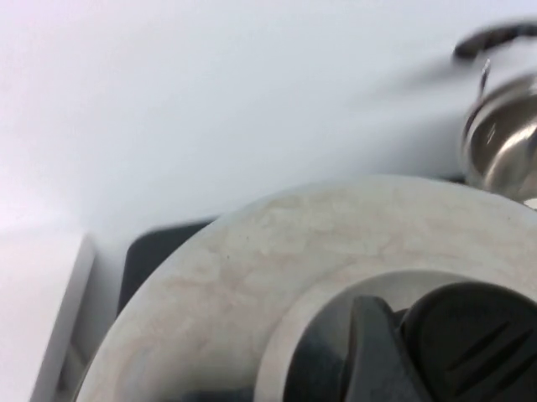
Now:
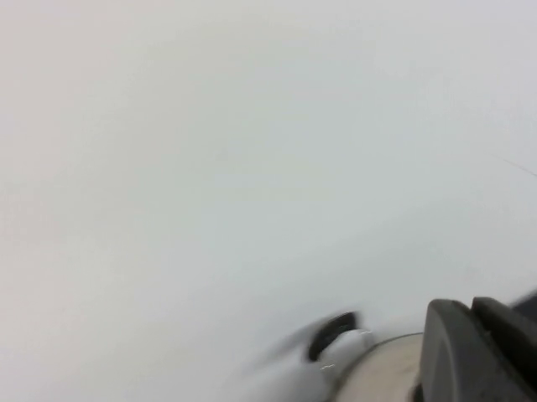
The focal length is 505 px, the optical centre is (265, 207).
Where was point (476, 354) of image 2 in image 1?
on the gripper
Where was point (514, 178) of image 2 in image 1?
out of view
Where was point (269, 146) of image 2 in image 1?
out of view
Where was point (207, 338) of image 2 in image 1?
[335, 17]
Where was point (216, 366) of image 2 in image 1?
[333, 69]
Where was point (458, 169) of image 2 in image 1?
out of view
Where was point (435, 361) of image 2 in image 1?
on the gripper
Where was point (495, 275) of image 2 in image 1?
out of view
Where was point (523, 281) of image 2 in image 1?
out of view
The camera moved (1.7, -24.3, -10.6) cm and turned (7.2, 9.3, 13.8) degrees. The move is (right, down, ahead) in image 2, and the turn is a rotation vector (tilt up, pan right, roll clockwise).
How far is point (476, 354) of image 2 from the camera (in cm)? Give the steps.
Match in image 1: it moves with the camera, so can't triangulate
Depth by eye: about 8.5 cm
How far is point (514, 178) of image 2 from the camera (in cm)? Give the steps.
Match in image 1: out of view, so can't triangulate
Depth by eye: about 60.3 cm
